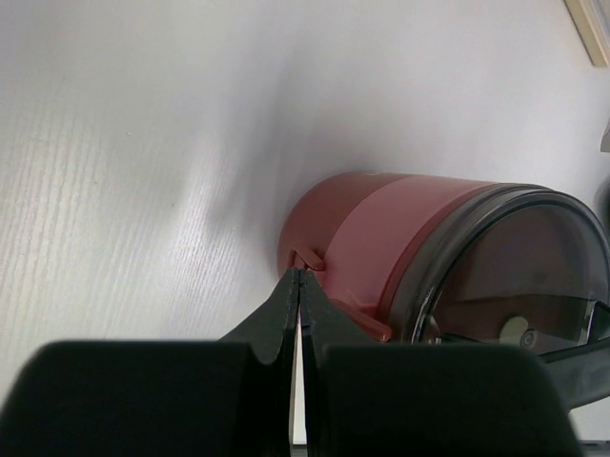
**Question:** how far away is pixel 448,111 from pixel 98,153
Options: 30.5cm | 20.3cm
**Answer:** 30.5cm

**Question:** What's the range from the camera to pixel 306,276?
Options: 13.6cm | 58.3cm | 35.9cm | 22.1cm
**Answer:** 13.6cm

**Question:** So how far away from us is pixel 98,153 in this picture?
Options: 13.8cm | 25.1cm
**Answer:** 25.1cm

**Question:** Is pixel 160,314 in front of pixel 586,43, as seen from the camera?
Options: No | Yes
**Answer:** Yes

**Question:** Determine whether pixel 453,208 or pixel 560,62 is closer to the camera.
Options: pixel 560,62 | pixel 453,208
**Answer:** pixel 453,208

